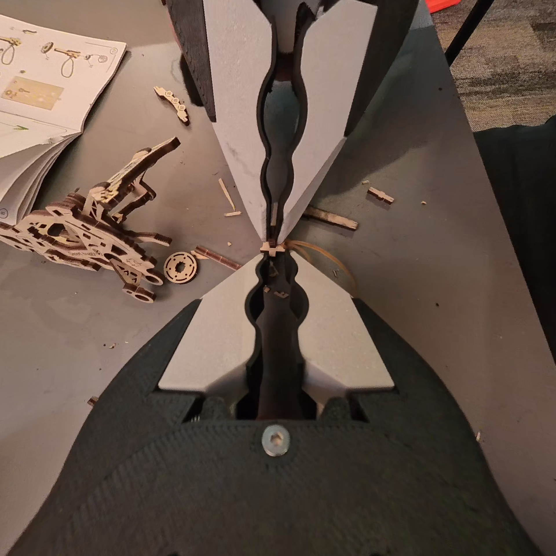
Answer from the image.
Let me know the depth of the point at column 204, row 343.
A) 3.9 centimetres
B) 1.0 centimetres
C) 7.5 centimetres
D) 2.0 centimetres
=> C)
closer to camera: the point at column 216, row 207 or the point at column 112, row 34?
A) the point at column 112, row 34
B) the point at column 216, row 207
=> B)
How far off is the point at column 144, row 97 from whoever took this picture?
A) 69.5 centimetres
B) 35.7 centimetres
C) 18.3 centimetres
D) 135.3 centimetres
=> C)
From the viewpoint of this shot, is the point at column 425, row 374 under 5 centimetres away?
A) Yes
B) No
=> B)
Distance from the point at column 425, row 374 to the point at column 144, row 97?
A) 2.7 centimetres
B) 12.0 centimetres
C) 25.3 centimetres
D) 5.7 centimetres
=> C)
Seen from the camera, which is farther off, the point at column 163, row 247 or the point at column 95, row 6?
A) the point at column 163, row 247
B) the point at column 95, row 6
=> B)
